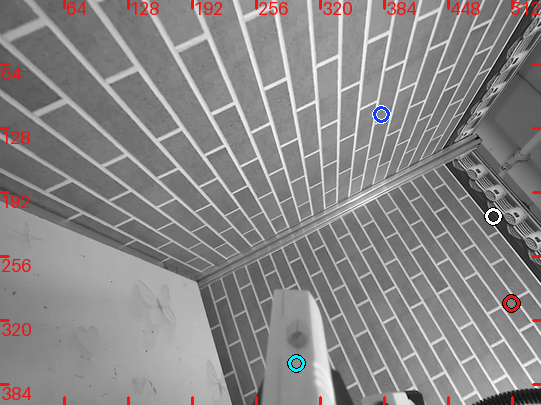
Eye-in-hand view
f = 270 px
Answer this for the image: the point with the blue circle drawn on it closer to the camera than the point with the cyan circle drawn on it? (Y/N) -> N
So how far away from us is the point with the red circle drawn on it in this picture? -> approx. 61.4 centimetres
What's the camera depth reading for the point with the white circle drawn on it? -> approx. 71.0 centimetres
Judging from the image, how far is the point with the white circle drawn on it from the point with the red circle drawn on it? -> approx. 22.4 centimetres
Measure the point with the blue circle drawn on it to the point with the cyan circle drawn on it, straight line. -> approx. 56.4 centimetres
